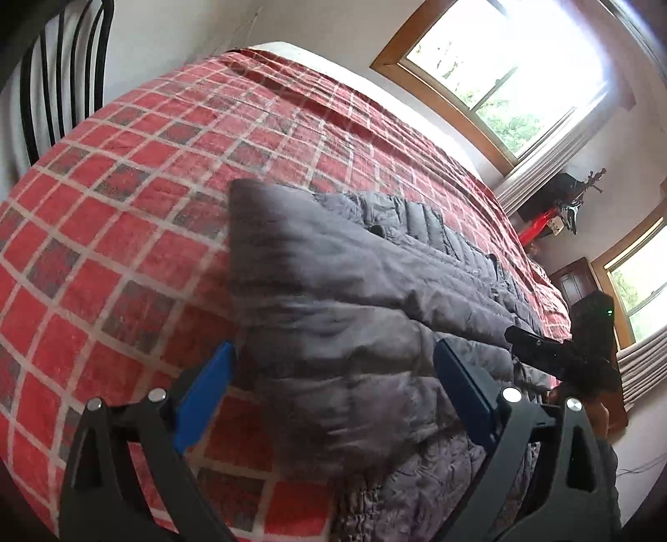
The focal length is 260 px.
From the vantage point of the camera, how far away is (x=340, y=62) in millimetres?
1251

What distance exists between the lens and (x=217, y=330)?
6.00 inches

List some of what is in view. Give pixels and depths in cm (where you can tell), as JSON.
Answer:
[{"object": "grey quilted jacket", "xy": [375, 267]}, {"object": "red checked bedspread", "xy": [125, 208], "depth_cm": 15.3}]

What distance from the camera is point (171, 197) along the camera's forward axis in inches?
7.08

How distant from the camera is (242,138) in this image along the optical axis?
10.17 inches

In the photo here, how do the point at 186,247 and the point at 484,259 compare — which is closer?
the point at 186,247

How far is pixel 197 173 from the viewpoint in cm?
20.4

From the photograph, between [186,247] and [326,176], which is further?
[326,176]

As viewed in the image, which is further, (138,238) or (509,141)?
(509,141)

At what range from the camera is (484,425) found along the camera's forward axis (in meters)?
0.06

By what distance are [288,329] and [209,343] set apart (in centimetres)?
6.2

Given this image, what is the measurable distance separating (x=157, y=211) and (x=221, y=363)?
15.2 centimetres

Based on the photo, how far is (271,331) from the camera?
12.6 centimetres

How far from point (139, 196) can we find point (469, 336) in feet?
1.00

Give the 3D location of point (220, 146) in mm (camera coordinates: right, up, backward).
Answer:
(-124, 144, -236)

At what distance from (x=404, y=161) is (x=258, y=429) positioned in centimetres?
47.7

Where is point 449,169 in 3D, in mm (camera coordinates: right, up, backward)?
(305, 284, -587)

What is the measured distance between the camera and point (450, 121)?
1.51m
